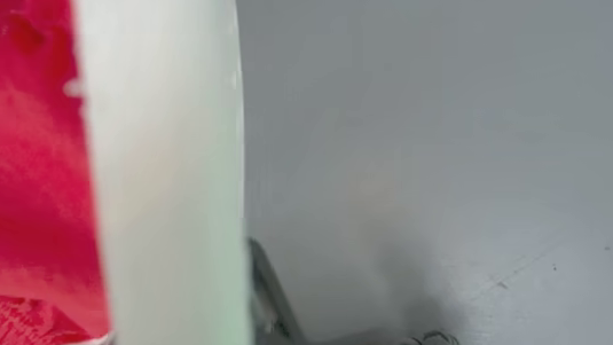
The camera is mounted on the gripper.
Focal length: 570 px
Comparing how far the point at (510, 86) and the point at (33, 281) are from the camera, the nearer is the point at (33, 281).
The distance between the lens and the point at (455, 247) is 16.3 in.
The point at (374, 182) and the point at (33, 281) sit about 10.9 in from each other.
From where the picture was taken, the point at (374, 182) is about 16.0 in away.
The distance of the point at (368, 68) from the point at (510, 86) is about 3.4 in.
Judging by eye, the point at (533, 78) is 15.1 in from the camera.
In this image, the depth of the point at (368, 68) is roughly 15.2 in.
The point at (551, 54) has a depth from the camera of 14.9 in.
